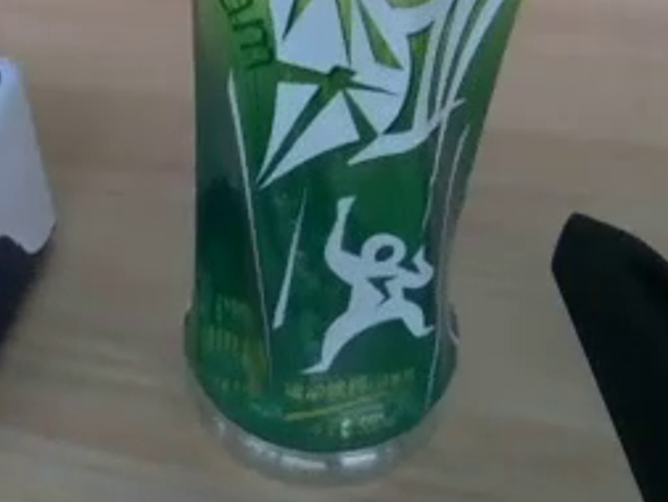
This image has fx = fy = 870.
- Tell me if the spot at (122, 394) is beyond 30cm from the camera.
- No.
- Report the depth value at the spot at (3, 360). Tell me briefly.
- Depth: 25.5cm.
- How far are the spot at (563, 112) and the spot at (339, 365) from each other? Answer in a sentence.
- I get 20.2cm.
- What's the 3D distance the spot at (545, 352) to the spot at (122, 394)? Tell me briefly.
- ~12.7cm
- For this image, is the spot at (563, 112) less than 16cm away from the camera?
- No.
- From the camera, how far is the spot at (339, 365)? Answer in a sentence.
- The depth is 20.6cm.
